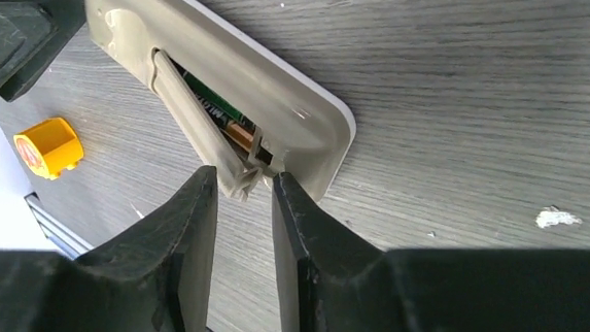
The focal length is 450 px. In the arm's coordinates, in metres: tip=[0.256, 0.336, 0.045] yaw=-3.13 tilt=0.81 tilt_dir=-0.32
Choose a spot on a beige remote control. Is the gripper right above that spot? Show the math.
Beige remote control: at (256, 81)
Spot straight below the gripper: (249, 175)
Error right in the image ≈ -0.007 m
Error up in the image ≈ 0.029 m
Image right, in the arm's axes = (cos(yaw), sin(yaw)) = (cos(-3.13), sin(-3.13)) = (-1.000, -0.012)
Image up, in the arm's axes = (-sin(yaw), cos(yaw)) = (0.012, -1.000)
Move = error right × image right + error up × image up = -0.007 × (-1.000, -0.012) + 0.029 × (0.012, -1.000) = (0.007, -0.029) m
Target = tip + move = (0.256, 0.336) + (0.007, -0.029) = (0.263, 0.307) m
Length of the move = √(0.007² + (-0.029)²) = 0.030 m
Lined up (within 0.02 m)? 0.030 ≥ 0.02, so no
